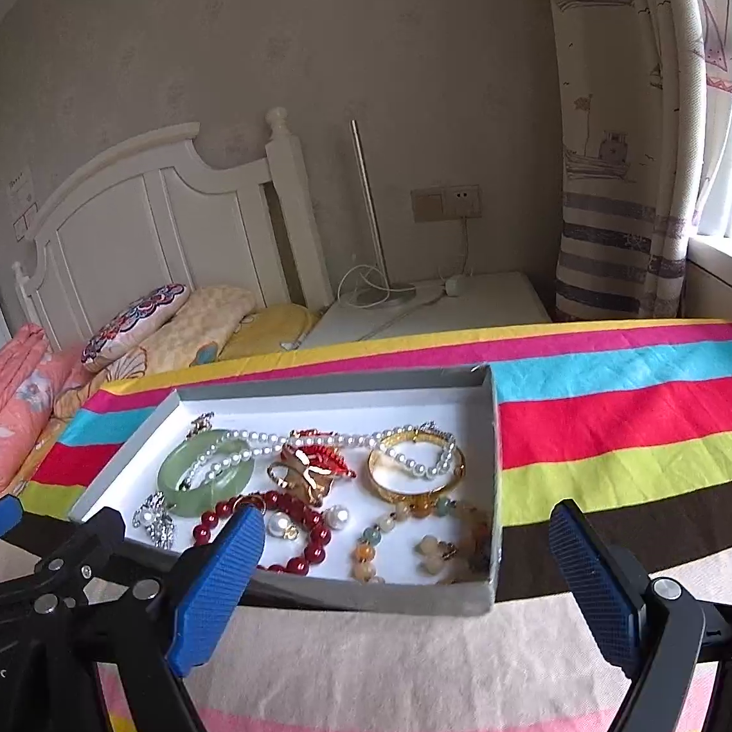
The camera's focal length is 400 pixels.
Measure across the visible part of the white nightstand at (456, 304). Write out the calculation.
Real size: about 50.5 cm
Endpoints: (320, 319), (536, 296)
Apparent size = sqrt((536 - 320)^2 + (319 - 296)^2) = 217 px
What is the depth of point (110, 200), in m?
0.904
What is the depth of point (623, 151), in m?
0.518
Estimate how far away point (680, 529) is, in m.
0.168
